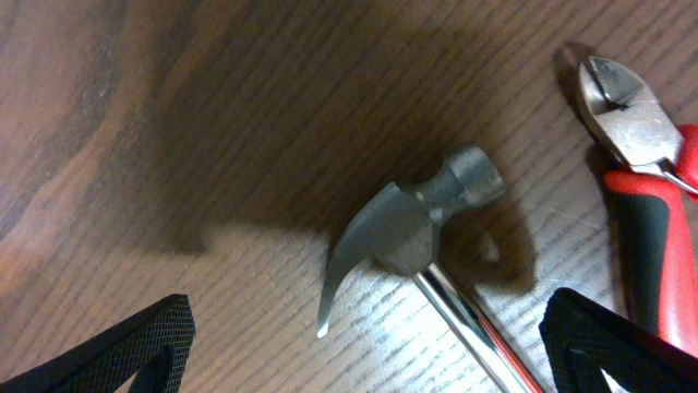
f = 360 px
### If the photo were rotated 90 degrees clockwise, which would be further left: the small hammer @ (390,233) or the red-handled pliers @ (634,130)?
The small hammer

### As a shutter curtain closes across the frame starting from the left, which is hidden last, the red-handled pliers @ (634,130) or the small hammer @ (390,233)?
The red-handled pliers

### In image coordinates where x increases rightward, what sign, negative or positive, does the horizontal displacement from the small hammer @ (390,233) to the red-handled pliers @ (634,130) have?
Positive

